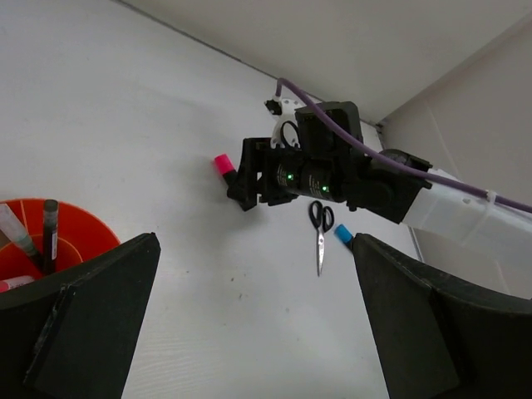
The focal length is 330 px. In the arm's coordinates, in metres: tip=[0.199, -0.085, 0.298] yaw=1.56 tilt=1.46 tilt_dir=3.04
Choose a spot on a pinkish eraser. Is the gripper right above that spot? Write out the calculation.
Pinkish eraser: pixel (222, 161)
Spot straight below the gripper: (109, 332)
Gap right in the image ≈ 0.113 m
Gap up in the image ≈ 0.278 m
Image right, in the arm's axes = (cos(yaw), sin(yaw)) = (cos(1.56), sin(1.56)) = (0.011, 1.000)
Image up, in the arm's axes = (-sin(yaw), cos(yaw)) = (-1.000, 0.011)
Move = gap right * image right + gap up * image up = 0.113 * (0.011, 1.000) + 0.278 * (-1.000, 0.011) = (-0.277, 0.116) m
Target = tip + move = (0.199, -0.085) + (-0.277, 0.116) = (-0.078, 0.031) m
Length of the move = sqrt((-0.277)^2 + 0.116^2) = 0.300 m
Lined up (within 0.02 m)? 0.300 >= 0.02, so no
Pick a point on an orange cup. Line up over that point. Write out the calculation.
Orange cup: pixel (84, 236)
Spot straight below the gripper: (109, 332)
Gap right in the image ≈ -0.055 m
Gap up in the image ≈ 0.076 m
Image right, in the arm's axes = (cos(yaw), sin(yaw)) = (cos(1.56), sin(1.56)) = (0.011, 1.000)
Image up, in the arm's axes = (-sin(yaw), cos(yaw)) = (-1.000, 0.011)
Move = gap right * image right + gap up * image up = -0.055 * (0.011, 1.000) + 0.076 * (-1.000, 0.011) = (-0.077, -0.054) m
Target = tip + move = (0.199, -0.085) + (-0.077, -0.054) = (0.122, -0.139) m
Length of the move = sqrt((-0.077)^2 + (-0.054)^2) = 0.094 m
Lined up before the move (within 0.02 m)? 0.094 >= 0.02, so no
